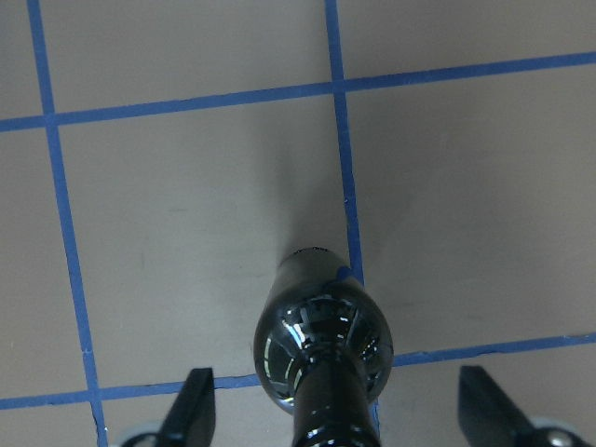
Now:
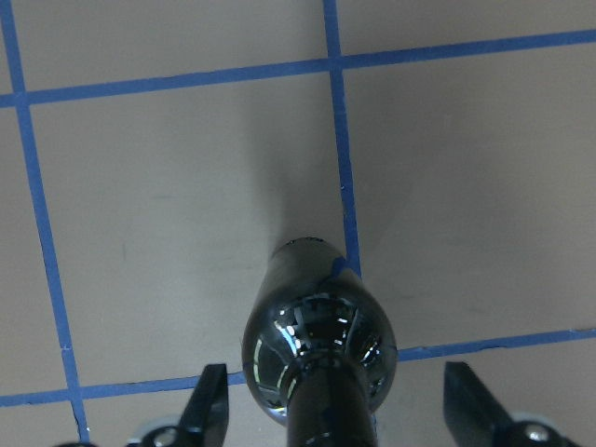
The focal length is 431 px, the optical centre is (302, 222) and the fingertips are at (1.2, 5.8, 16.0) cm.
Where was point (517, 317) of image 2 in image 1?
[513, 323]
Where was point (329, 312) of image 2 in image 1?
[331, 312]
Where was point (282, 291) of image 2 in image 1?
[289, 293]
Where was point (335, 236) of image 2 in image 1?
[339, 246]
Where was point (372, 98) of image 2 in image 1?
[373, 118]
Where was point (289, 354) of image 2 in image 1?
[295, 348]
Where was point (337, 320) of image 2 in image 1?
[339, 319]
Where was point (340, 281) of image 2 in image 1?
[342, 285]
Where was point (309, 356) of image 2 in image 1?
[313, 348]
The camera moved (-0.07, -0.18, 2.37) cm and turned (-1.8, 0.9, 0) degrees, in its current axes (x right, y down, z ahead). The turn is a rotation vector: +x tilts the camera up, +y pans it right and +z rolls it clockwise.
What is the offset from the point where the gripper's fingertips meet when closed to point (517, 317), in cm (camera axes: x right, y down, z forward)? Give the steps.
Same point in image 1: (513, 323)
Lens distortion: small
Without the rotation = (513, 323) rotated by (1.8, -0.9, 0) degrees = (503, 308)
Parallax in x = 503 - 517 = -14 px
Pixels from centre = 503 - 302 = 201 px
Depth = (focal length × move right - pixels from centre × move ahead) / parallax = (431 × (-0.07) - 201 × 2.37) / (-14) = (-30.17 - 476.37) / (-14) = -506.54 / (-14) = 36.2 cm
Right of the camera = (x - centre x) × depth / focal length = (517 - 302) × 36.2 / 431 = 18.1 cm
Down from the camera = (y - centre y) × depth / focal length = (317 - 222) × 36.2 / 431 = 8.0 cm
Offset = (right, down, depth) - fingertips = (18.1, 8.0, 36.2) - (1.2, 5.8, 16.0) = (16.9, 2.2, 20.2) cm
Between the fingers? no
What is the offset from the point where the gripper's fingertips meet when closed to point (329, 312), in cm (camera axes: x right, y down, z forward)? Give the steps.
Same point in image 1: (331, 312)
Lens distortion: small
Without the rotation = (331, 312) rotated by (1.8, -0.9, 0) degrees = (324, 298)
Parallax in y = 298 - 312 = -14 px
Pixels from centre = 298 - 222 = 76 px
Depth = (focal length × move down - pixels from centre × move ahead) / parallax = (431 × (-0.18) - 76 × 2.37) / (-14) = (-77.58 - 180.12) / (-14) = -257.7 / (-14) = 18.4 cm
Right of the camera = (x - centre x) × depth / focal length = (329 - 302) × 18.4 / 431 = 1.2 cm
Down from the camera = (y - centre y) × depth / focal length = (312 - 222) × 18.4 / 431 = 3.8 cm
Offset = (right, down, depth) - fingertips = (1.2, 3.8, 18.4) - (1.2, 5.8, 16.0) = (0.0, -2.0, 2.4) cm
Between the fingers? no
